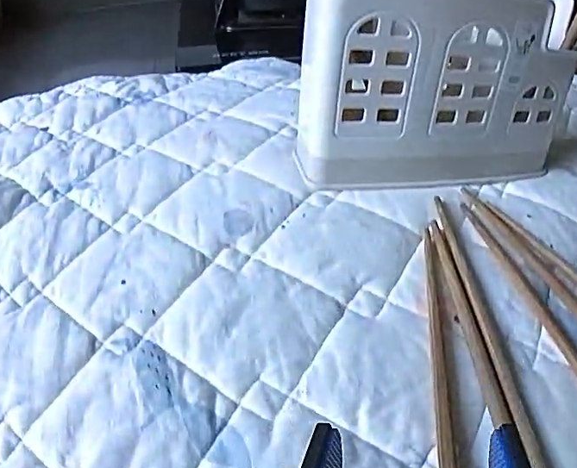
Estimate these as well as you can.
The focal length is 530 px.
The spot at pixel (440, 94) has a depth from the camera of 12.6 inches.
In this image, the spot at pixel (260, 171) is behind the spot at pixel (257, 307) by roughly 4.2 inches.
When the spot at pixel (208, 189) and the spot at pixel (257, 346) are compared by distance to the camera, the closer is the spot at pixel (257, 346).
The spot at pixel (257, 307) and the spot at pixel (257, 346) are 1.0 inches apart.
